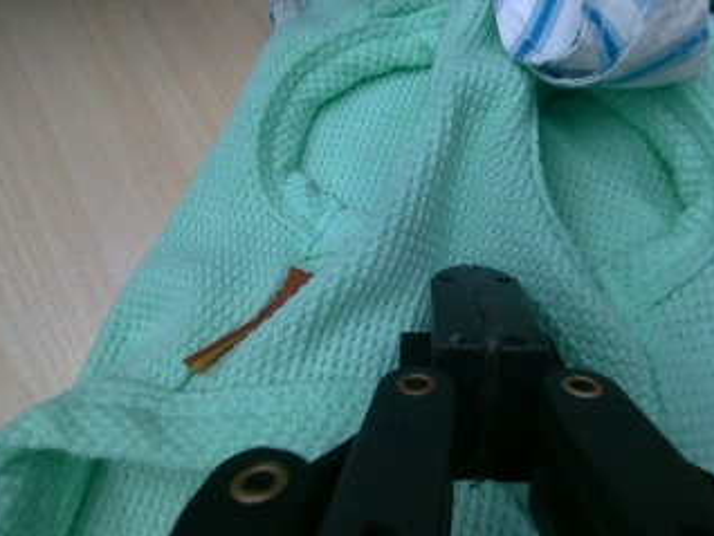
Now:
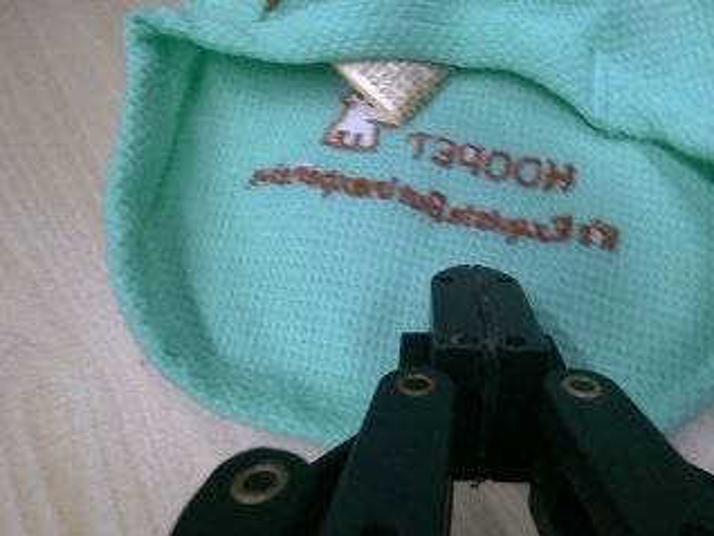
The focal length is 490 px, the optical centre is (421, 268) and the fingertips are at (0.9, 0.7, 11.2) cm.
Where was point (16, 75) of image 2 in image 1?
[22, 153]
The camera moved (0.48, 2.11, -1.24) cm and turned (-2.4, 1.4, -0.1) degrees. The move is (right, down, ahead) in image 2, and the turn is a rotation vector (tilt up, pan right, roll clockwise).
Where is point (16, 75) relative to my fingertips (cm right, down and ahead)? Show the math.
In image 1: (22, 153)
Lens distortion: small
With the camera's turn undone = (22, 153) rotated by (2.4, -1.4, 0.1) degrees = (-3, 128)
Parallax in y = 128 - 75 = 53 px
Pixels from centre = 128 - 268 = -140 px
Depth = (focal length * move down - pixels from centre * move ahead) / parallax = (490 * 2.11 - (-140) * (-1.24)) / 53 = (1033.9 - 173.6) / 53 = 860.3 / 53 = 16.2 cm
Right of the camera ~ -13.5 cm
Down from the camera ~ -6.5 cm
From the fingertips = (right, down, depth) - fingertips = (-13.5, -6.5, 16.2) - (0.9, 0.7, 11.2) = (-14.4, -7.2, 5.0) cm
Between the fingers? no
